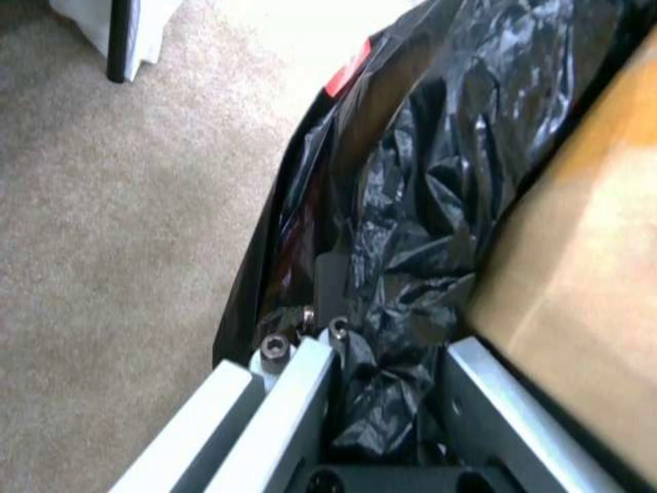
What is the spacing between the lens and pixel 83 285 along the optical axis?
0.396 m

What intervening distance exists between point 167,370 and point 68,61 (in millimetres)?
389

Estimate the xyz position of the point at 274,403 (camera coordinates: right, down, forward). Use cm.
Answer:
(-1.2, 2.6, 7.5)

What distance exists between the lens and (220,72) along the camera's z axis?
0.680 meters

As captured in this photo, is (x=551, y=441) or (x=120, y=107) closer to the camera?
(x=551, y=441)

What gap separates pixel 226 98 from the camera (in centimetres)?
66.2

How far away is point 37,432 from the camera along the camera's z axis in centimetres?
32.5

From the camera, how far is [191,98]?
610mm

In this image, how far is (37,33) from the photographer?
1.619ft

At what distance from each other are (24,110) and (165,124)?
0.176 meters

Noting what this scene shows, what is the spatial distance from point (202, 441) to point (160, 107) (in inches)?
23.39

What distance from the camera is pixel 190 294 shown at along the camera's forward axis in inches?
18.23

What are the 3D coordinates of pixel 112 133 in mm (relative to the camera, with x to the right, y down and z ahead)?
(-319, -127, 495)

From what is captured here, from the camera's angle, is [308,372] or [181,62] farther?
[181,62]

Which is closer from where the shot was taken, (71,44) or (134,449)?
(134,449)

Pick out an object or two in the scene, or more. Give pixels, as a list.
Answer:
- crinkled black liner (410, 226)

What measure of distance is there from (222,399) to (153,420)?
372mm

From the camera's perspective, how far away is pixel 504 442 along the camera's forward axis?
0.073 m
